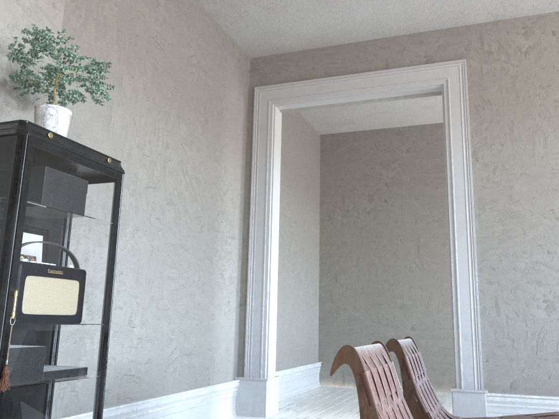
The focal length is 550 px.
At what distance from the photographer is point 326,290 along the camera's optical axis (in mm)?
7042

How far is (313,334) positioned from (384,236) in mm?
1519

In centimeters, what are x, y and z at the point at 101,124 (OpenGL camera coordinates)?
(-105, 50, -326)

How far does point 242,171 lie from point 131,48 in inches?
69.5

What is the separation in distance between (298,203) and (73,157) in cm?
447

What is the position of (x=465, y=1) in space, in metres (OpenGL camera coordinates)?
(1.48, 1.66, -4.29)

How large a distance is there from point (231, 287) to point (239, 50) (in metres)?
2.20

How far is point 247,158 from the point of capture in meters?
5.15

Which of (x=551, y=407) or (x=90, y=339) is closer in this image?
(x=90, y=339)

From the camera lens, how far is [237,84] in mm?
5065

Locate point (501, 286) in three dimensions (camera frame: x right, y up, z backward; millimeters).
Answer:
(1701, -591, -4133)

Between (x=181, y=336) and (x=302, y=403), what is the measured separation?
6.46 feet

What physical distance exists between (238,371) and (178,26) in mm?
2889

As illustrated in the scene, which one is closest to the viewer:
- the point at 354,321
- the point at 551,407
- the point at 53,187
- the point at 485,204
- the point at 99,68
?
the point at 53,187

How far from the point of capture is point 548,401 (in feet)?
12.6

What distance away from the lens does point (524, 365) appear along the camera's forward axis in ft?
13.0

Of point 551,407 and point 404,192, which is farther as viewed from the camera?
point 404,192

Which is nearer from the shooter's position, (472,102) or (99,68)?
(99,68)

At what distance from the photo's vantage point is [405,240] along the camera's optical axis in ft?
22.3

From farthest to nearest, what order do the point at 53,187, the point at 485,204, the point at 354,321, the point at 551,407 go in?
the point at 354,321 > the point at 485,204 > the point at 551,407 > the point at 53,187

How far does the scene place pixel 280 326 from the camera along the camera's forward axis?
18.9 feet

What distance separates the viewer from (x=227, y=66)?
4.89 m

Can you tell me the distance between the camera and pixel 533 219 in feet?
13.6
